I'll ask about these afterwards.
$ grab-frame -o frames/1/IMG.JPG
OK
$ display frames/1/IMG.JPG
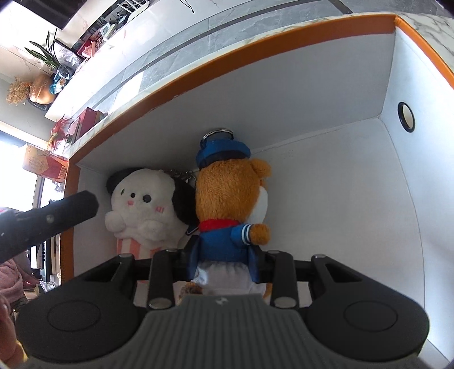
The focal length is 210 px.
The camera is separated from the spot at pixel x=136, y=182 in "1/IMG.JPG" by 0.178 meters.
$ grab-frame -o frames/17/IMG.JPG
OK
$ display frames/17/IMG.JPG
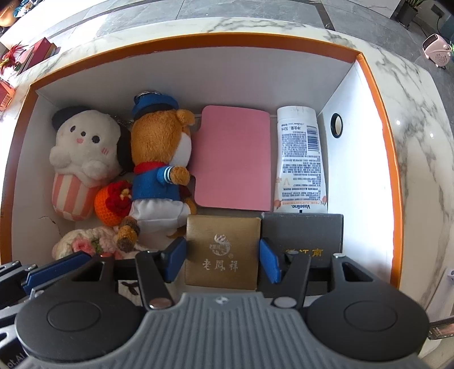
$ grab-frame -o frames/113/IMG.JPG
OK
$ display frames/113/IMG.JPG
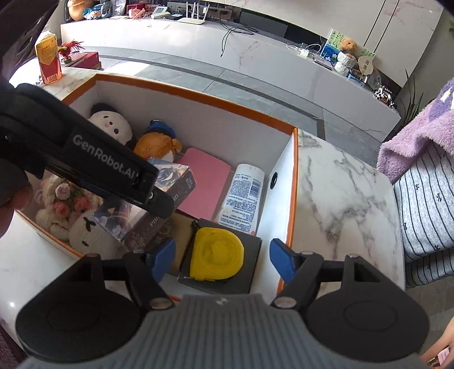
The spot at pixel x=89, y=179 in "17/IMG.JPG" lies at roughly 0.172 meters from the camera.
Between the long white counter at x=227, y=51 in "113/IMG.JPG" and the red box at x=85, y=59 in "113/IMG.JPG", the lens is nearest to the red box.
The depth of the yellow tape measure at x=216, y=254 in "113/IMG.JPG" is 0.188 meters.
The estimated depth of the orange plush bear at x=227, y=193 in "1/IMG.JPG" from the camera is 0.146 meters.
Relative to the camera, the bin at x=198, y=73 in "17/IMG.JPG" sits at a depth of 0.156 meters.
